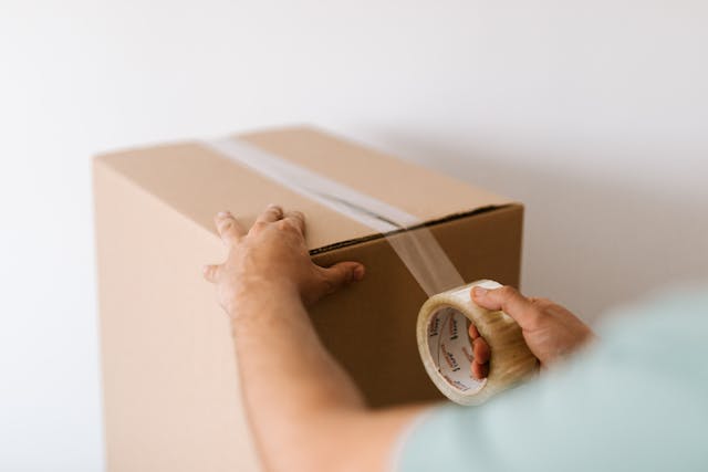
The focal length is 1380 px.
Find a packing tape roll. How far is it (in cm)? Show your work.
Position in the image: (458, 346)
Opposite edges: (424, 303), (512, 385)
Span in the image = sqrt((512 - 424)^2 + (385 - 303)^2) = 120 px
True span: about 9.5 cm
Distance from the camera = focal length * true span / span in the image = 1380 * 9.5 / 120 = 109.2 cm
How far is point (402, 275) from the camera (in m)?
1.144
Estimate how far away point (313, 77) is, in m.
1.528
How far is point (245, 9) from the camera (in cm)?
151.4
